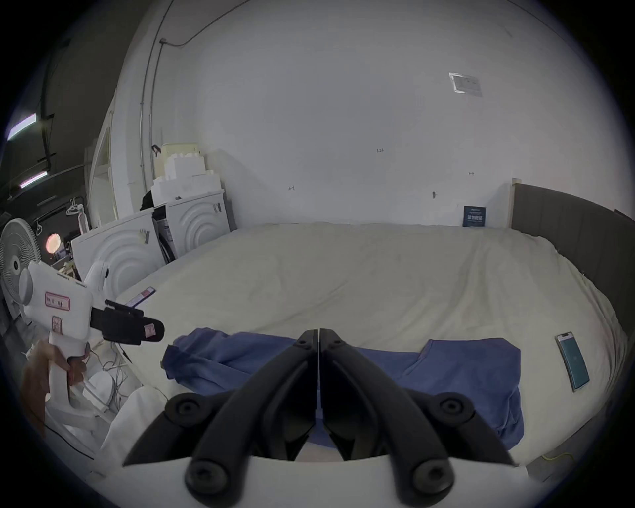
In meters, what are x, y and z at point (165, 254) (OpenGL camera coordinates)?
(-1.001, -0.003, -0.982)

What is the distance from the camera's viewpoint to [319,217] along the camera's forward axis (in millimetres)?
1324

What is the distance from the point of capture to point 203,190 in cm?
125.1

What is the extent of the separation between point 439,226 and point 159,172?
6.529ft

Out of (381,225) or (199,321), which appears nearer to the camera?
(199,321)

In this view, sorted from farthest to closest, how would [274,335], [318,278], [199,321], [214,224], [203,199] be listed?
[214,224] > [203,199] > [318,278] > [199,321] > [274,335]

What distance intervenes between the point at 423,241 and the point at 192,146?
1.840 m

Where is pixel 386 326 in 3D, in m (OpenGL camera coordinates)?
(0.142, -0.147, -0.349)

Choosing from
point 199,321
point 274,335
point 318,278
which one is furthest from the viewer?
point 318,278

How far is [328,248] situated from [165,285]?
2.352 feet

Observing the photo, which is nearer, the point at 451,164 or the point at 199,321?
the point at 199,321

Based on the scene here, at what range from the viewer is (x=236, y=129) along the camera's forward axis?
126.1cm

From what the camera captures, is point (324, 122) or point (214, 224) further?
point (214, 224)

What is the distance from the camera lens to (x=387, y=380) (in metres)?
0.058

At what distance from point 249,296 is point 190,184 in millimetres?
1148

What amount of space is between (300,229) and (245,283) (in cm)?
61.0

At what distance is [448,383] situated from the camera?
182 millimetres

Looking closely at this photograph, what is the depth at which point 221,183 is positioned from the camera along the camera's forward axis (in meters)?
1.510

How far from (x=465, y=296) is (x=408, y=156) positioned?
96.0 cm

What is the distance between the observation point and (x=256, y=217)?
4.955ft

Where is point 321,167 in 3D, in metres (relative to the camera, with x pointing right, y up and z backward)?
(0.030, 0.587, -1.190)

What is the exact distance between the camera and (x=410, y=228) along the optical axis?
923 millimetres

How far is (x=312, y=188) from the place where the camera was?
1263mm
